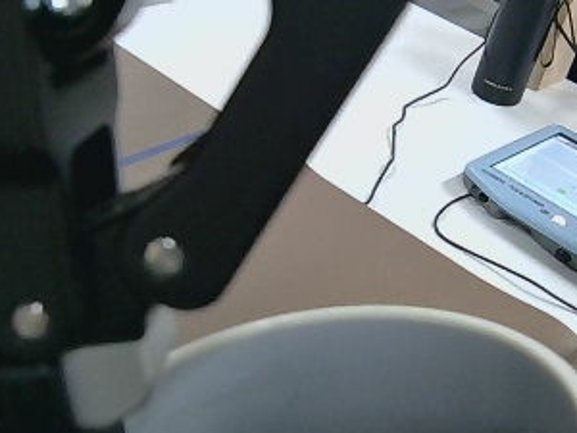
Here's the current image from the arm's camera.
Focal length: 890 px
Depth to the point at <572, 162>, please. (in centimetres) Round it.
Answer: 103 cm
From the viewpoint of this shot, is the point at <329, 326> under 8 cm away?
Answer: No
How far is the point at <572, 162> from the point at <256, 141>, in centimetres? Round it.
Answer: 98 cm
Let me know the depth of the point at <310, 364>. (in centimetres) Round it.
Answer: 17 cm
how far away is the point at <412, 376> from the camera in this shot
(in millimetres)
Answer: 164 mm
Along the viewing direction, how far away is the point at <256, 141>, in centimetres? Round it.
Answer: 11 cm
